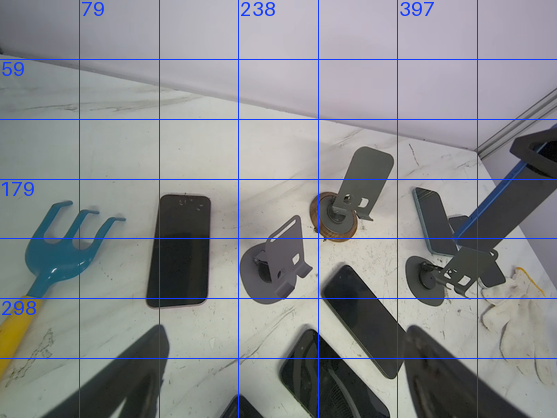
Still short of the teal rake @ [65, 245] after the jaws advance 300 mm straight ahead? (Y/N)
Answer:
N.
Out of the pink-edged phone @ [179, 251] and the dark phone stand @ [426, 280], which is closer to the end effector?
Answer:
The pink-edged phone.
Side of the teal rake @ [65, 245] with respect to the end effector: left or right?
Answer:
Left.
